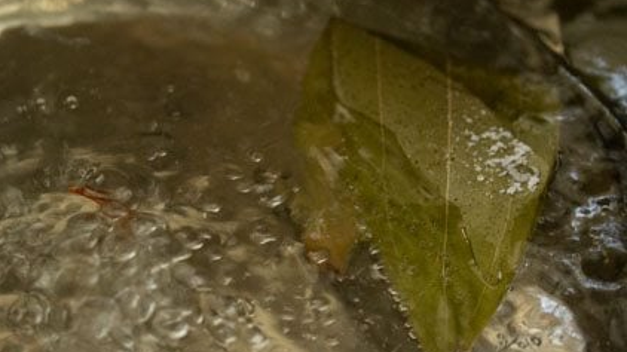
The green leaf at 424,176 is how far from the camera? A rough figure will do. Don't use digits. Two hundred seventy-six millimetres
